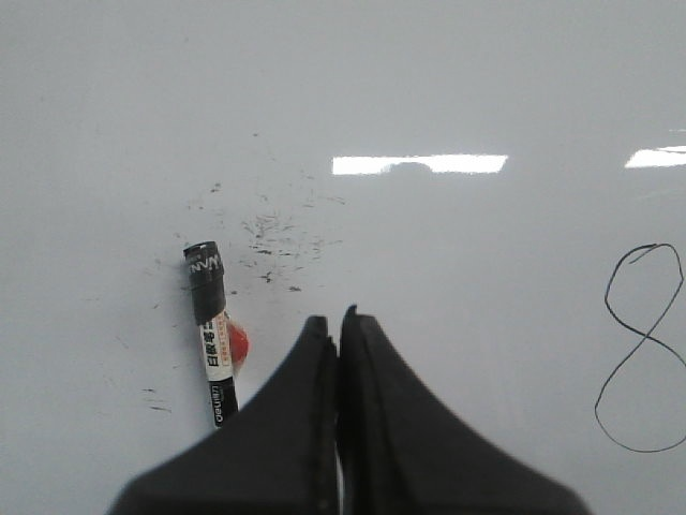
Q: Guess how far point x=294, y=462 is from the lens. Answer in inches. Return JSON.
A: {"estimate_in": 2.5}
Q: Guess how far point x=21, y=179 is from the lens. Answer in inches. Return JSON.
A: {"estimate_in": 12.8}
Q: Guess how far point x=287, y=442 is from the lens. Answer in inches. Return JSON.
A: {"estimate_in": 2.7}
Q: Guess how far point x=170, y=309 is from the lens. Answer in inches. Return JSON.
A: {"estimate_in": 13.2}
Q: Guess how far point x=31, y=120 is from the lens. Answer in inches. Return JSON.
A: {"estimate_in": 12.7}
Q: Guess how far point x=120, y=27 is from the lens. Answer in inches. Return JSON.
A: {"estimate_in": 12.5}
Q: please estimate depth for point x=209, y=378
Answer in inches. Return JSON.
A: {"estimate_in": 12.4}
